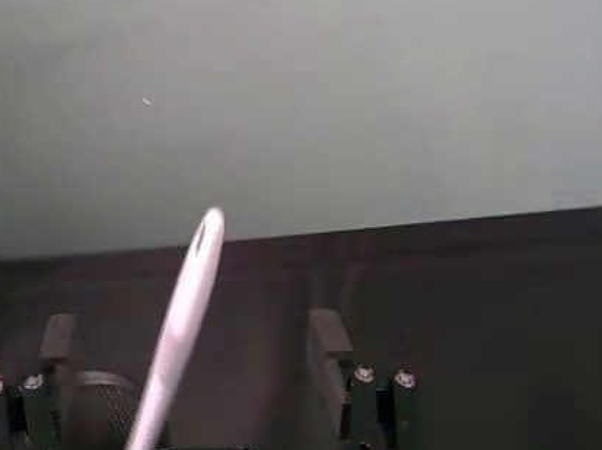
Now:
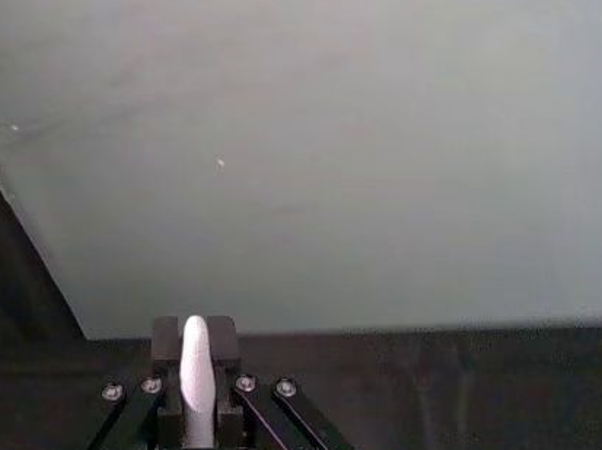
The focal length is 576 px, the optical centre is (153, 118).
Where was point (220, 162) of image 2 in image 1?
[145, 101]
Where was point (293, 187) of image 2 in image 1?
[214, 126]
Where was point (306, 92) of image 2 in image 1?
[230, 32]
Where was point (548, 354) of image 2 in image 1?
[424, 245]
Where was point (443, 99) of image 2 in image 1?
[355, 42]
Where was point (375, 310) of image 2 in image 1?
hidden
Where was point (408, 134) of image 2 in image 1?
[322, 75]
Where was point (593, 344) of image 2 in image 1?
[461, 234]
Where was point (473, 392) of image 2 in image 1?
[358, 279]
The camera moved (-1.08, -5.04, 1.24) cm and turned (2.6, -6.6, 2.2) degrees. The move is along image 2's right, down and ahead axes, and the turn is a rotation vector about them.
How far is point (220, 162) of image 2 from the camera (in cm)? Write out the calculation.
Same point in image 1: (145, 101)
Lens distortion: small
Corrected for the turn = (145, 101) rotated by (-2.6, 6.6, -2.2) degrees = (211, 126)
Shift in y = 126 - 162 = -36 px
Pixels from centre = 126 - 118 = 8 px
Depth = (focal length · move down - pixels from centre · move ahead) / shift = (576 · (-5.04) - 8 · 1.24) / (-36) = (-2903.04 - 9.92) / (-36) = -2912.96 / (-36) = 80.9 cm
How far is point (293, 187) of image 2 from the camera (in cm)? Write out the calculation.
Same point in image 1: (214, 126)
Lens distortion: small
Corrected for the turn = (214, 126) rotated by (-2.6, 6.6, -2.2) degrees = (283, 149)
Shift in y = 149 - 187 = -38 px
Pixels from centre = 149 - 118 = 31 px
Depth = (focal length · move down - pixels from centre · move ahead) / shift = (576 · (-5.04) - 31 · 1.24) / (-38) = (-2903.04 - 38.44) / (-38) = -2941.48 / (-38) = 77.4 cm
